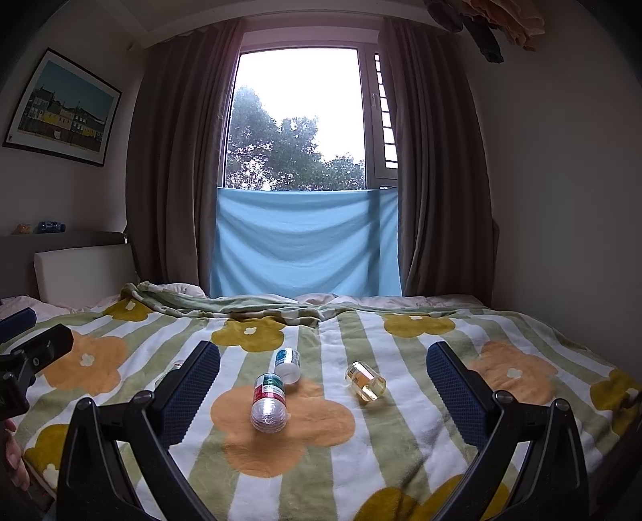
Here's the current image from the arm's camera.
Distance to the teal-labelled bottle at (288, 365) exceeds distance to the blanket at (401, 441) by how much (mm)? 204 millimetres.
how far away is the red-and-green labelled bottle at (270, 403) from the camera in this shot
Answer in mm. 372 millimetres.
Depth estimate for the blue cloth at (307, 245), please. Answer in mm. 1342 millimetres.
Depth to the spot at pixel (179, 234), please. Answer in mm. 1078 millimetres.
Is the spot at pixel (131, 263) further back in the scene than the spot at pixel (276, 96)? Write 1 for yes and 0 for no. 0
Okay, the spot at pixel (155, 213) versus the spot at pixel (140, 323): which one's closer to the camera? The spot at pixel (140, 323).
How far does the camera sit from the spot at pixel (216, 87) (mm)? 997 millimetres.
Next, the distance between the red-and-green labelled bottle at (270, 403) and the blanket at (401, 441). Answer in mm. 228 millimetres.
